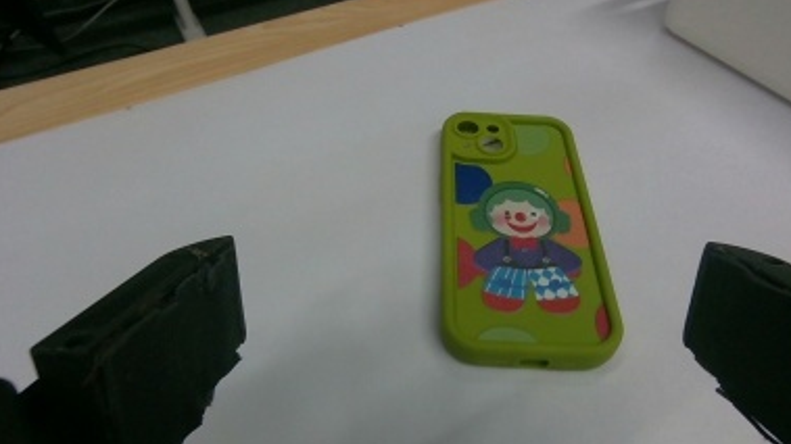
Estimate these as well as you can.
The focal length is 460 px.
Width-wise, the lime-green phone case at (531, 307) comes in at 7.4cm.
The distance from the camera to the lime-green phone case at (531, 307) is 19.3cm.
